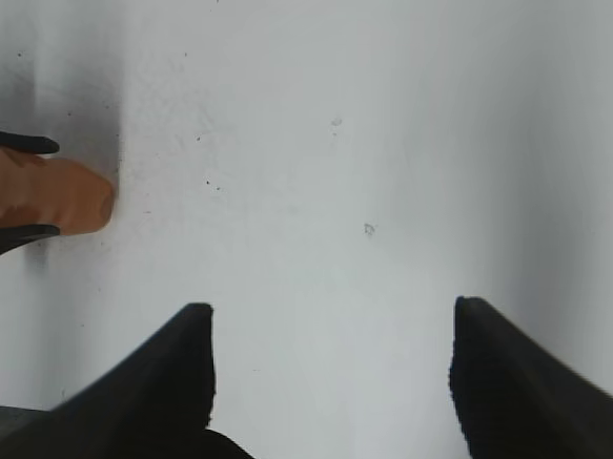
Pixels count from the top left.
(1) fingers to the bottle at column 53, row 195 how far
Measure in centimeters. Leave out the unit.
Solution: 31.2
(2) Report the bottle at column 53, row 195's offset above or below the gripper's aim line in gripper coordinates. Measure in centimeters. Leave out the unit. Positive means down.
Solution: 5.2
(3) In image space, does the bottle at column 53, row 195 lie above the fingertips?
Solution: yes
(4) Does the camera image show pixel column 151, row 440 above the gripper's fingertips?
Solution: no
